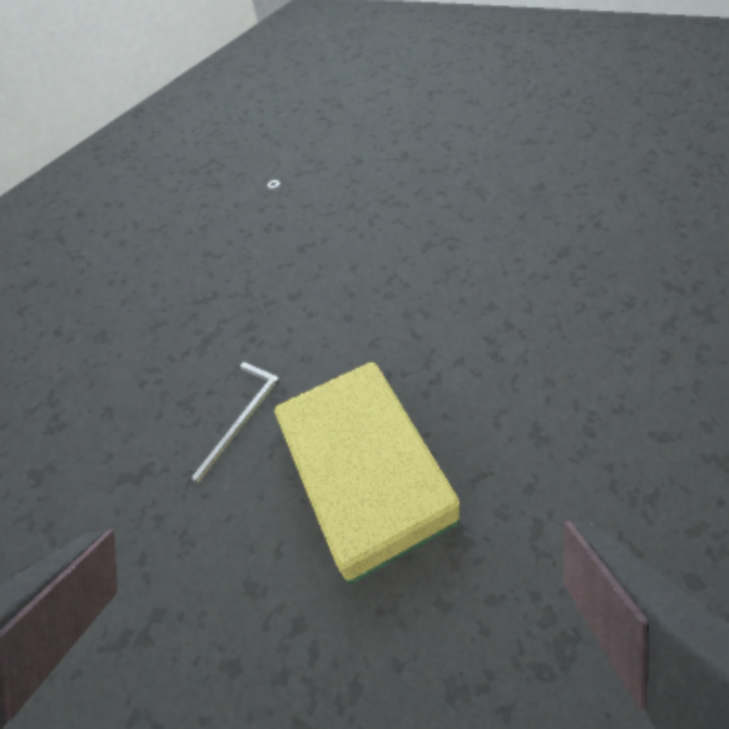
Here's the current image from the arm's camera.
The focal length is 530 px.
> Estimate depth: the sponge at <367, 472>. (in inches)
10.5in
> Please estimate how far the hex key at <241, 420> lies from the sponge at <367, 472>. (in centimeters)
9.6cm
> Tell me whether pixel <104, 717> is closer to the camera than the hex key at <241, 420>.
Yes
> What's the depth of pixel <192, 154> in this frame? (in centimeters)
52.9cm
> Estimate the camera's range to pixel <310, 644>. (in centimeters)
25.2cm
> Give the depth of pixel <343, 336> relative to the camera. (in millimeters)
355mm
